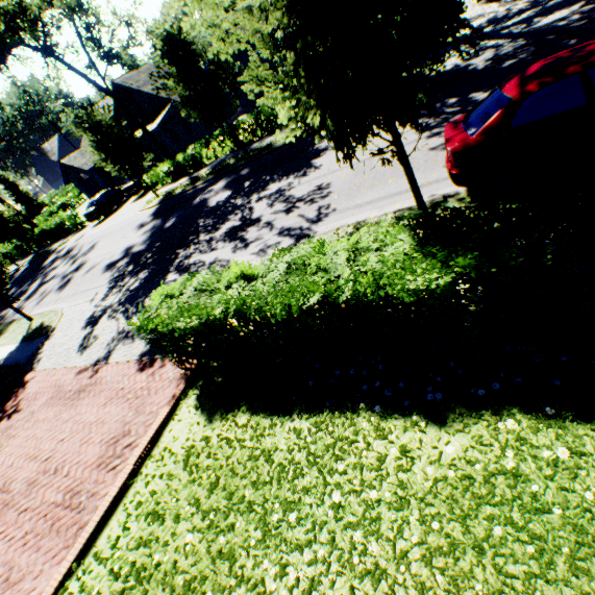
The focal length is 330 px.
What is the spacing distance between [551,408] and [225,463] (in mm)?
4287

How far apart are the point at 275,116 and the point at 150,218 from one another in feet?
31.6

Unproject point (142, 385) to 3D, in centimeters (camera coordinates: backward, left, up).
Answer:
(-810, 363, -202)

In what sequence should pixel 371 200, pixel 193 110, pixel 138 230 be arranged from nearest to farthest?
pixel 371 200
pixel 193 110
pixel 138 230

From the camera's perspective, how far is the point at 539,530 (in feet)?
9.24

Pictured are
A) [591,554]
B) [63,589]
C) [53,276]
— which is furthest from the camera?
[53,276]

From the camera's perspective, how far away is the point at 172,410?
22.3 ft

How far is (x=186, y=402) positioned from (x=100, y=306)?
8.98 m

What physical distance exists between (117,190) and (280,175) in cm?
2219

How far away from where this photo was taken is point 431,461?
3.65 meters

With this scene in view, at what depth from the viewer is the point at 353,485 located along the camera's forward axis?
3.90 metres

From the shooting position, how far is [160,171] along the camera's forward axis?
2440 centimetres

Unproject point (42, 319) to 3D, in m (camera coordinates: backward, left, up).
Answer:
(-16.34, 12.00, -0.96)

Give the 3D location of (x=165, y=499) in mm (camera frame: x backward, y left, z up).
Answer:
(-5232, 1974, -3018)

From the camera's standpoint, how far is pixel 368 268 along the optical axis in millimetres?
4055

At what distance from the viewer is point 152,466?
596 cm

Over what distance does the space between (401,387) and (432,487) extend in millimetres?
1306

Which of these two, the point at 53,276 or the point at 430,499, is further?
the point at 53,276

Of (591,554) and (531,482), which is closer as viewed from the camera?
(591,554)

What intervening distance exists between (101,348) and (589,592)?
1177cm

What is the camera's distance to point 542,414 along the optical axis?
11.3 feet

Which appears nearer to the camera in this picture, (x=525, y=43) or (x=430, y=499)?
(x=430, y=499)

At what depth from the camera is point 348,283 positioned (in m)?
4.17
